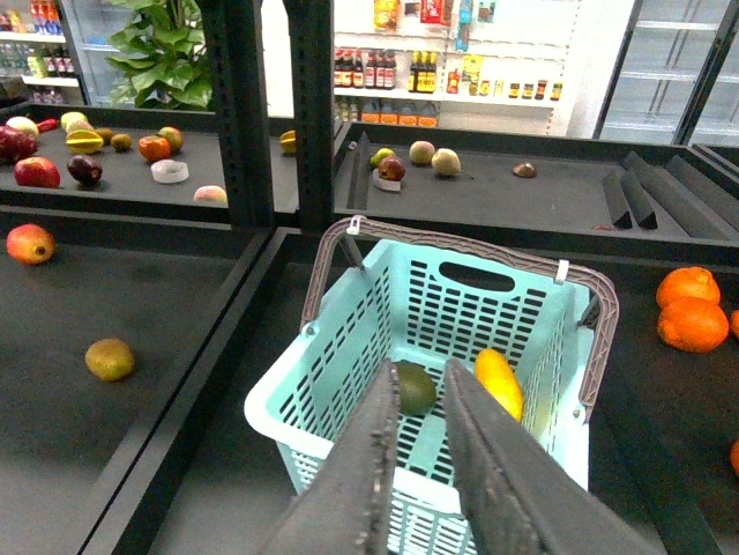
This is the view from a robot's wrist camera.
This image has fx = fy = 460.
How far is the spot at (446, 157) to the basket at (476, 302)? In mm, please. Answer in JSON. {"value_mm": 888}
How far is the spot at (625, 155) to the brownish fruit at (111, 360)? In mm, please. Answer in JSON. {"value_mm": 1727}
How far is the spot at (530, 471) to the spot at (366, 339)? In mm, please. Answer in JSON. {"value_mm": 565}
